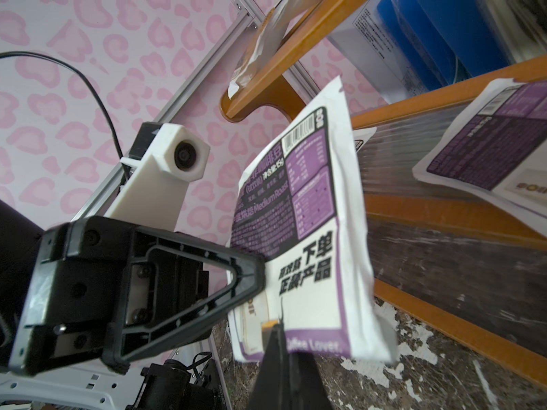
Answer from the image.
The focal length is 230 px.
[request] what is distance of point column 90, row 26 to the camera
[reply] The depth is 21.7in.
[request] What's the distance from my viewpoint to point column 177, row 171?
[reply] Looks like 6.2in.
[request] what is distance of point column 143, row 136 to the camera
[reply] Somewhere near 6.5in.
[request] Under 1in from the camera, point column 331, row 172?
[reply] Nope.
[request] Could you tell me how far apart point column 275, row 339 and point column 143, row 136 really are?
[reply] The distance is about 5.9in.
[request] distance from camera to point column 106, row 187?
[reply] I'd say 22.6in.
